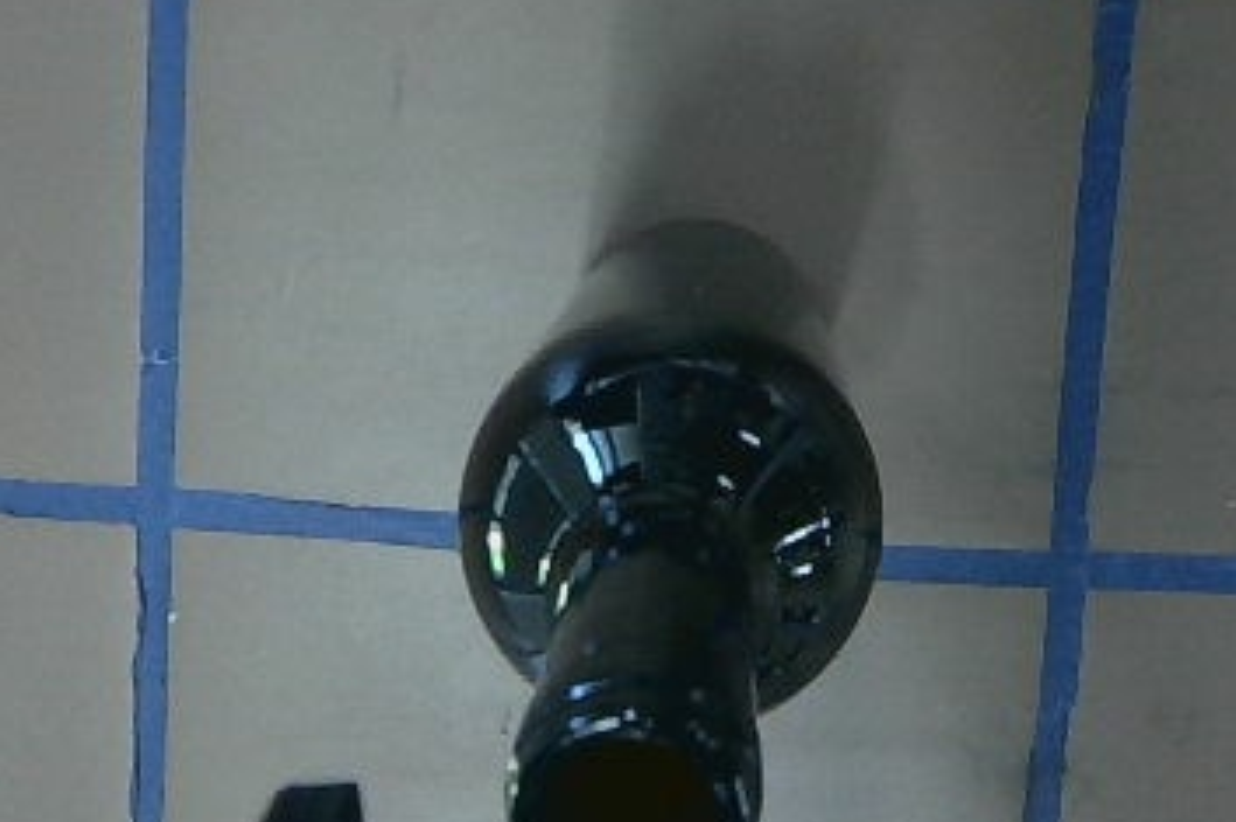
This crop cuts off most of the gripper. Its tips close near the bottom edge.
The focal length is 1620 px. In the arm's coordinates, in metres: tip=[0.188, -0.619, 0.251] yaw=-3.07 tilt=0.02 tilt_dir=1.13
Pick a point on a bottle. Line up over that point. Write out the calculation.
Bottle: at (670, 473)
Where the gripper would land: (809, 520)
Error right in the image ≈ -0.022 m
Error up in the image ≈ 0.010 m
Image right, in the arm's axes = (cos(yaw), sin(yaw)) = (cos(-3.07), sin(-3.07)) = (-0.997, -0.072)
Image up, in the arm's axes = (-sin(yaw), cos(yaw)) = (0.072, -0.997)
Move = error right * image right + error up * image up = -0.022 * (-0.997, -0.072) + 0.010 * (0.072, -0.997) = (0.023, -0.008) m
Goal = tip + move = (0.188, -0.619) + (0.023, -0.008) = (0.211, -0.627) m
Length of the move = sqrt(0.023^2 + (-0.008)^2) = 0.024 m
Lined up already (within 0.02 m)? 0.024 >= 0.02, so no
